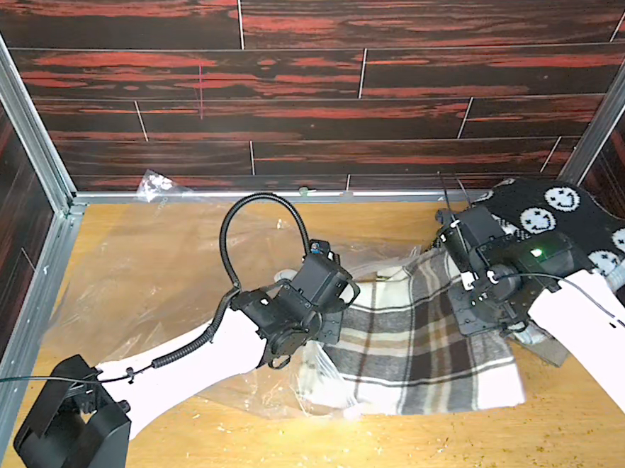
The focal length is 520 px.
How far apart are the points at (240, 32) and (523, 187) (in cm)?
64.9
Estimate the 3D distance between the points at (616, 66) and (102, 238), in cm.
109.9
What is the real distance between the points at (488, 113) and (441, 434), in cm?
64.4
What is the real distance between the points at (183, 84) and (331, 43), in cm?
29.4
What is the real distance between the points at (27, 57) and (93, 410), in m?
0.77
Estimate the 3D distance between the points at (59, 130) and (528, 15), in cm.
94.8
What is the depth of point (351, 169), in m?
1.21
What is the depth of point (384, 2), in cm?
88.3
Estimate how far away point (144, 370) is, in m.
0.49
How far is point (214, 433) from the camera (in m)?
0.89
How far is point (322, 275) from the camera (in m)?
0.64
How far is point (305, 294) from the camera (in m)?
0.64
